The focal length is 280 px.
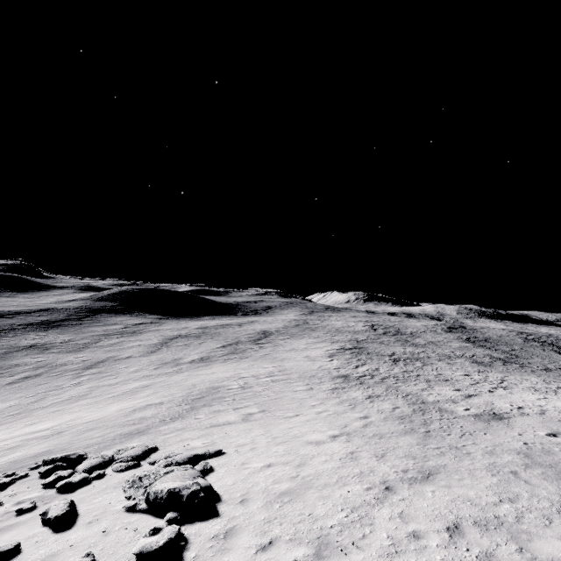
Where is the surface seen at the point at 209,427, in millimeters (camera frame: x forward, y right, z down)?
(15703, -3950, 8220)

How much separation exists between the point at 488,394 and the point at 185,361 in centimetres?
3494

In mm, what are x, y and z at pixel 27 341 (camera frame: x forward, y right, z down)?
(56250, -50713, 12217)

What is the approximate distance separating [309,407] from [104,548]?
13.3 m

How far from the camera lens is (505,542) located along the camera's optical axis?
5.79 meters

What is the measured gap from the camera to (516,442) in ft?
37.7

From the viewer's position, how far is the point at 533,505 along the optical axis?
709 centimetres

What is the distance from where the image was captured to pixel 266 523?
679 cm

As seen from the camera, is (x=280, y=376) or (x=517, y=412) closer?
(x=517, y=412)

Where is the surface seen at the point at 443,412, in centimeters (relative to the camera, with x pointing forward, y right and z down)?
(1619, 938, 761)

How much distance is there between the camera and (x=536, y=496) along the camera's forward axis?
24.6ft

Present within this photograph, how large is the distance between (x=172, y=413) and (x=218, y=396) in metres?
4.33

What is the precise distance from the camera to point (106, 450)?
550 inches

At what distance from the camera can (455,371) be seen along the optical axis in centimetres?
3284

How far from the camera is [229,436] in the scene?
13945 millimetres

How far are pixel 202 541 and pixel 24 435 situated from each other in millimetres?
20540

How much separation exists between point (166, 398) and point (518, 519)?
2380cm

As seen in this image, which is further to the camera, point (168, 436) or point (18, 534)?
point (168, 436)

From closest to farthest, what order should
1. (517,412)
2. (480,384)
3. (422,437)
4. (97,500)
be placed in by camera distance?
(97,500)
(422,437)
(517,412)
(480,384)

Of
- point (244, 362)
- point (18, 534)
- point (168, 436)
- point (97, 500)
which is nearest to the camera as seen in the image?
point (18, 534)

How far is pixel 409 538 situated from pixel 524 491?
4351 millimetres

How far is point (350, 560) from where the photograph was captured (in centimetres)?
550
